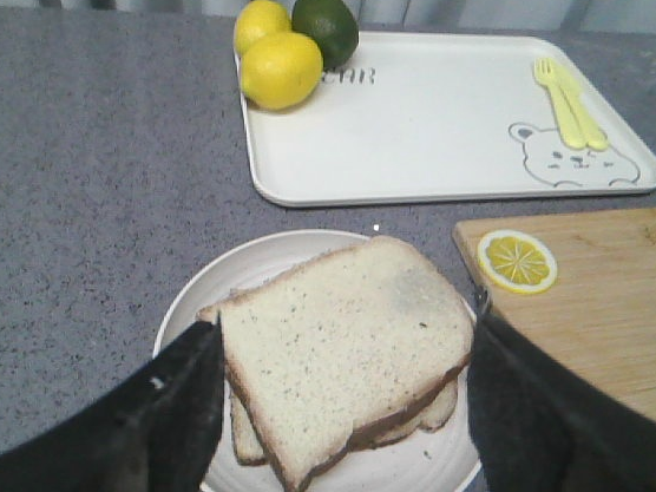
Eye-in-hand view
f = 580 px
Depth-wise, pixel 268,271 or pixel 149,412: which comes first?
Answer: pixel 149,412
distance from camera to pixel 93,94? Measure in centimeters.
Answer: roughly 51.7cm
Find the distance between pixel 433,358 and the camera. Measure in centimeters.
Answer: roughly 31.9cm
